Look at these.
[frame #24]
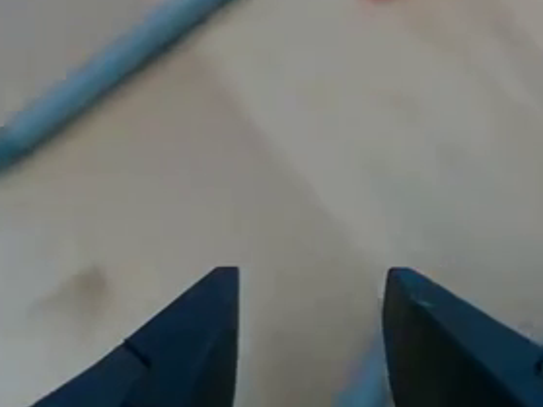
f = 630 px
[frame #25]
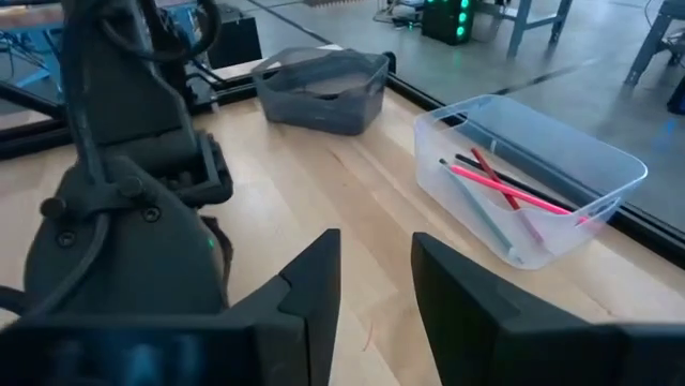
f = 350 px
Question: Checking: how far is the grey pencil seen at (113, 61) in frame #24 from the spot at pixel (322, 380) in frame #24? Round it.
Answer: 9 cm

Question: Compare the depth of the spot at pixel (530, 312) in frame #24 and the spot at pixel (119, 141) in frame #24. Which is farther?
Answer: the spot at pixel (119, 141) in frame #24

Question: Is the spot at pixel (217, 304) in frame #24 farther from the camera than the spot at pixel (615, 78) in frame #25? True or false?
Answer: false

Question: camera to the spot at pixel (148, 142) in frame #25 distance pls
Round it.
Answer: 16 cm

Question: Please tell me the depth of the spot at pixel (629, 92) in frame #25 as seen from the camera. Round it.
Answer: 238 cm

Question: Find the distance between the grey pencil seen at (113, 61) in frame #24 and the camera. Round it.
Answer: 15 cm

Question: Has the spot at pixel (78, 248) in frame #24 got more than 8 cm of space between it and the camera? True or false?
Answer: true

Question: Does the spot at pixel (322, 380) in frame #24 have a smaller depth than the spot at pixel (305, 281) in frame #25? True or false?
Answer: false

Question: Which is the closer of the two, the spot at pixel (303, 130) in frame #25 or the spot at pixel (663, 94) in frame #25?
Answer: the spot at pixel (303, 130) in frame #25

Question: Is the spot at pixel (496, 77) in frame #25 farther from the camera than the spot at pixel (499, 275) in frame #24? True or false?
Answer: true

